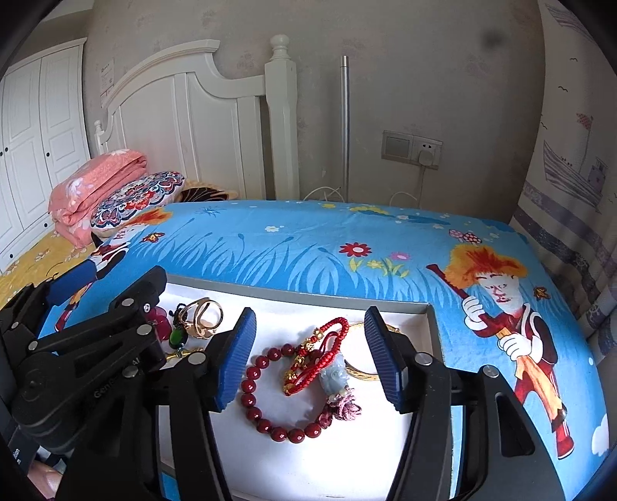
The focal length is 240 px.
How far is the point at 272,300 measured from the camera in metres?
0.214

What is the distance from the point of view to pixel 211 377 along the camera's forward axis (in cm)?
6.7

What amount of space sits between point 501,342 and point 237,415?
0.256m

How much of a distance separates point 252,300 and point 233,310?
0.072ft

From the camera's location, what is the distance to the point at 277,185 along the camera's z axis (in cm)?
75.3

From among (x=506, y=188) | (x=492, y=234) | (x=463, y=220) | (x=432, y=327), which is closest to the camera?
(x=432, y=327)

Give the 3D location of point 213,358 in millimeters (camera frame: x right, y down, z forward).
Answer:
(-35, 38, 76)

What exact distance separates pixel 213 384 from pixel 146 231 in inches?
15.88

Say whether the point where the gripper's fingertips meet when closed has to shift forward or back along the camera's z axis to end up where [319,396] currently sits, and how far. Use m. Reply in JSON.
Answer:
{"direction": "forward", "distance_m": 0.026}

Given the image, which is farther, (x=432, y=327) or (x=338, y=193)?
(x=338, y=193)

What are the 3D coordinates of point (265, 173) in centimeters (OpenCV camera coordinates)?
(-15.4, -28.4, 78.5)

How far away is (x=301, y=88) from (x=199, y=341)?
720 mm

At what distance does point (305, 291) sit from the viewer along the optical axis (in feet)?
0.822

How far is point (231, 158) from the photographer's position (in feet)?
2.545

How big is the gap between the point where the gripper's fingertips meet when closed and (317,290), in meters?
0.122

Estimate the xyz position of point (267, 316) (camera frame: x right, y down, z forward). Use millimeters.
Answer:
(-39, 56, 210)

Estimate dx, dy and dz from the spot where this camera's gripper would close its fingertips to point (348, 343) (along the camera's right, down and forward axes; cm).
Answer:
(3.2, 3.9, 6.1)

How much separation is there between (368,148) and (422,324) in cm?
59.7

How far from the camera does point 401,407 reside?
0.064 m

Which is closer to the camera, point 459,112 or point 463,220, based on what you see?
point 463,220

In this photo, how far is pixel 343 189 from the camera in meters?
0.658

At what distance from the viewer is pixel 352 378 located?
0.166 m

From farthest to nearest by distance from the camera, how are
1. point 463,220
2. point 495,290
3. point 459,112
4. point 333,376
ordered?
point 459,112 > point 463,220 > point 495,290 > point 333,376

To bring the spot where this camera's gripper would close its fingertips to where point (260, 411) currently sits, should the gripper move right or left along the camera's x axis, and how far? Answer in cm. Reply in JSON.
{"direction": "left", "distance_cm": 3.6}

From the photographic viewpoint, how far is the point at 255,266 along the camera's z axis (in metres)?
0.287

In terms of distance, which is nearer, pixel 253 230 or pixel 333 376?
pixel 333 376

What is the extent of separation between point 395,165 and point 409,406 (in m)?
0.697
